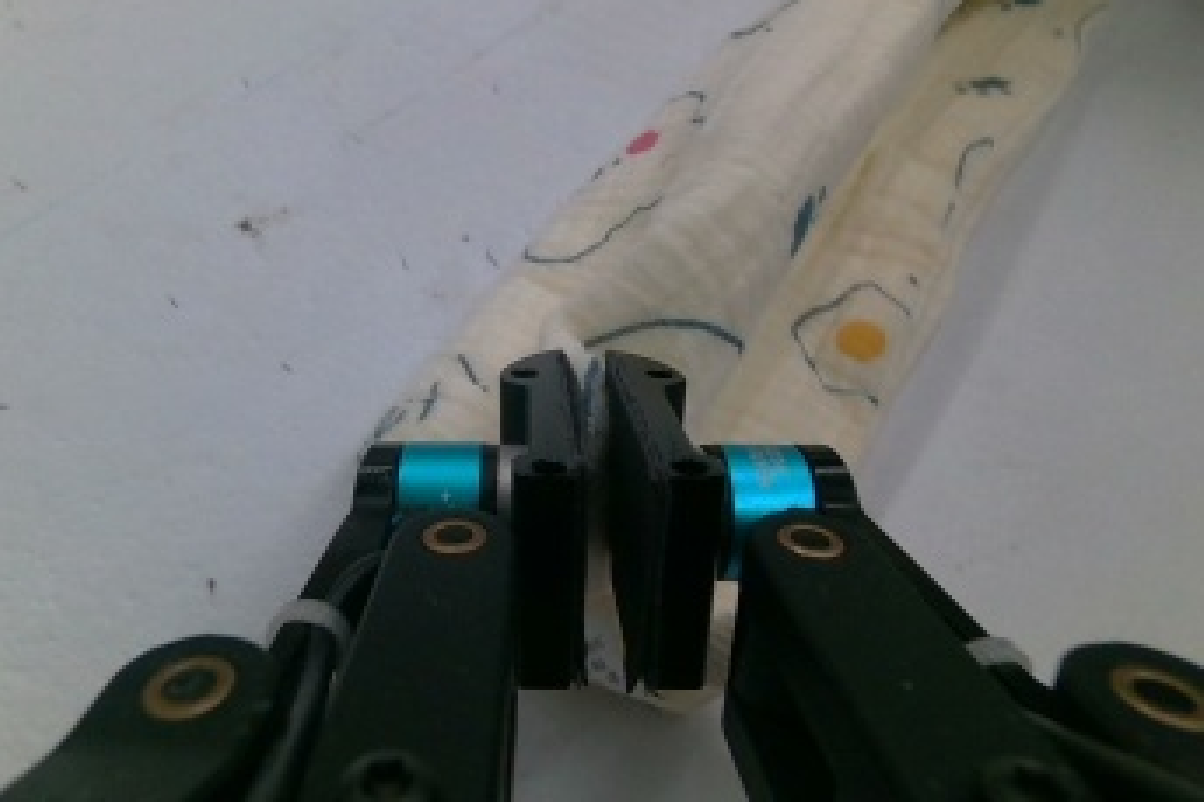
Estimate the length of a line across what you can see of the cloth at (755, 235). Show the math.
Physical span ≈ 9.3 cm
Endpoints: (637, 133), (908, 366)
Apparent span = √((908 − 637)² + (366 − 133)²) = 357 px
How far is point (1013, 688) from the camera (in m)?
0.059
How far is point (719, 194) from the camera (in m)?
0.144
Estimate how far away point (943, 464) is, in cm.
16.3
